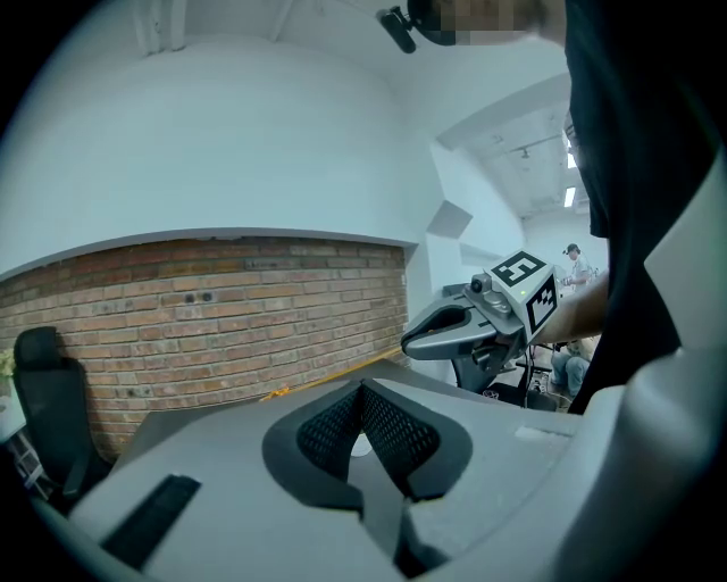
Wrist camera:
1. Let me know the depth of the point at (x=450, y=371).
1042 millimeters.
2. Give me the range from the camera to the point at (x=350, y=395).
94 millimeters.
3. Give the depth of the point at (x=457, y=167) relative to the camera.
973 millimeters.
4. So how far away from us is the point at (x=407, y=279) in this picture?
1102 millimeters.
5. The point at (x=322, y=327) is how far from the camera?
790 millimeters.
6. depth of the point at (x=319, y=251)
798 millimeters.
